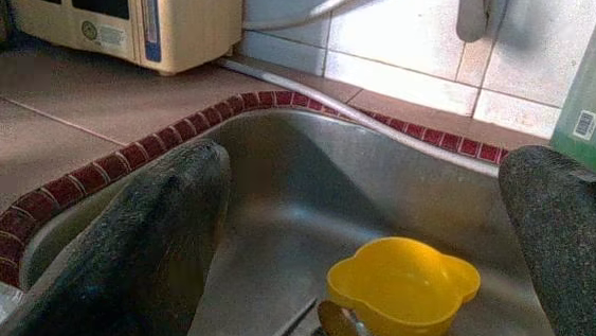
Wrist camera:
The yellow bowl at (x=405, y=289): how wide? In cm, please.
10.7 cm
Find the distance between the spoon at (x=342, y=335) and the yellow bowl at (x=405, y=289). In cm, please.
7.1 cm
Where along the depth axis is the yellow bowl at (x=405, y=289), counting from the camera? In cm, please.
39.8 cm
